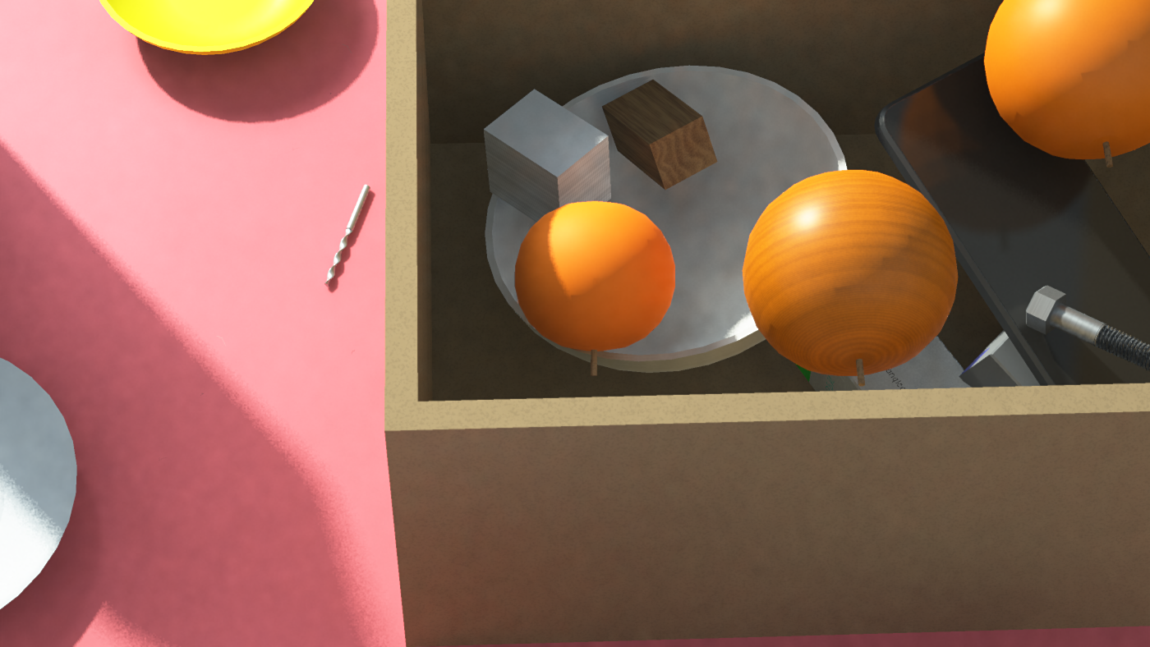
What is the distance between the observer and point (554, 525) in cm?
90.8

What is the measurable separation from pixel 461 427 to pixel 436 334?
22.2cm

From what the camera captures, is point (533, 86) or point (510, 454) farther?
point (533, 86)

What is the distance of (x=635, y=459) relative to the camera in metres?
0.869

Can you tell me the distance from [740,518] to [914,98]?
0.683 ft

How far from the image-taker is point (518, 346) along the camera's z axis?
41.87 inches

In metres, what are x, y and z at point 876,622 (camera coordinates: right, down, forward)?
(0.120, 0.119, 0.987)

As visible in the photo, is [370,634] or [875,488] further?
[370,634]

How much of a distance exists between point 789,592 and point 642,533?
0.079 metres

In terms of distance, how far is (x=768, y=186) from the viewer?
104.9cm

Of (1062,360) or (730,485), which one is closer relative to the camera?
(730,485)

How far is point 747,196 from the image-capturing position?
1.054 m

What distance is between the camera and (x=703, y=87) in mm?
1057

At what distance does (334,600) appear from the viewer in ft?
3.280

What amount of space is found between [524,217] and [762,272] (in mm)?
163

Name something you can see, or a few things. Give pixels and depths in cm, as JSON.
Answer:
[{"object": "block", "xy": [545, 158], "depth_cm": 99.6}]

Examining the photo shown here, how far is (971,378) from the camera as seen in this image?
3.305 feet

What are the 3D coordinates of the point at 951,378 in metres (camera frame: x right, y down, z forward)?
(0.154, 0.022, 1.013)
